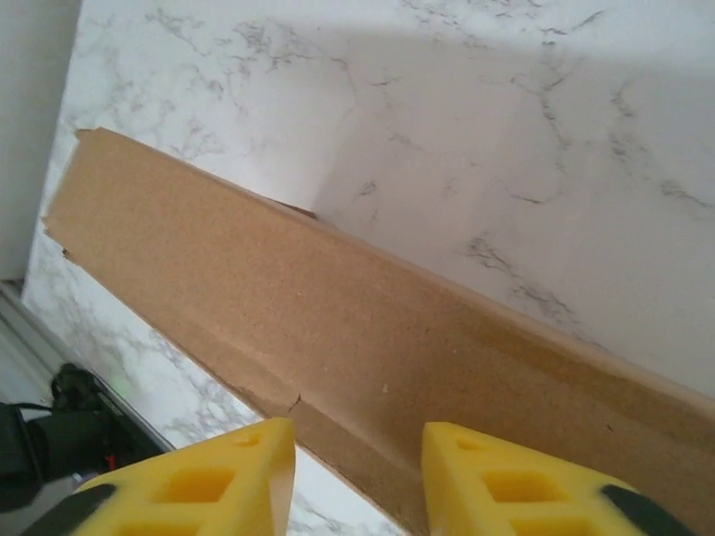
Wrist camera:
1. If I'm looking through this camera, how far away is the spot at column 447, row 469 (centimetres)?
7 cm
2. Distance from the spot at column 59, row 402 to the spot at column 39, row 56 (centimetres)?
42 cm
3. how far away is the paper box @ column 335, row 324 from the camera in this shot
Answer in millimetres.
114 mm
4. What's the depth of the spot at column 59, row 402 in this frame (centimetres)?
48 cm
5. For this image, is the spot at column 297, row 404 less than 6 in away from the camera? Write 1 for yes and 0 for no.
1
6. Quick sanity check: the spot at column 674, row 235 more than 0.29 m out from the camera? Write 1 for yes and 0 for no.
0
